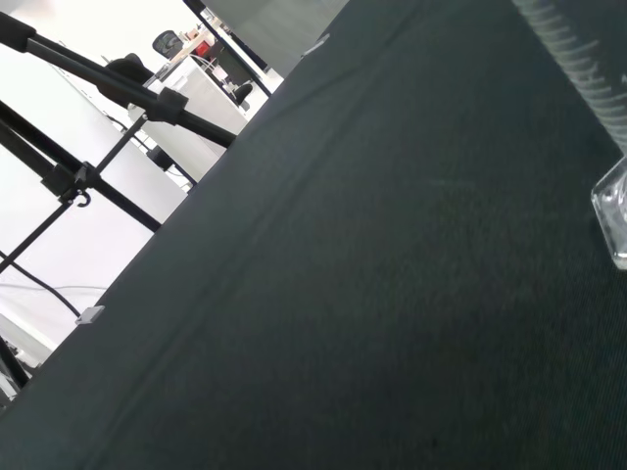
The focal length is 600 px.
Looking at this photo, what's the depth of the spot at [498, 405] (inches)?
6.2 inches
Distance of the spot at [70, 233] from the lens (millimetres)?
2337 millimetres
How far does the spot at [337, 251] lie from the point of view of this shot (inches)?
11.4 inches
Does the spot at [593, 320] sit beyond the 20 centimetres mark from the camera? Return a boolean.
False
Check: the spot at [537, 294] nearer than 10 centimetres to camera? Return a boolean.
False
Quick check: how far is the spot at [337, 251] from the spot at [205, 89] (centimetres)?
261.3 centimetres
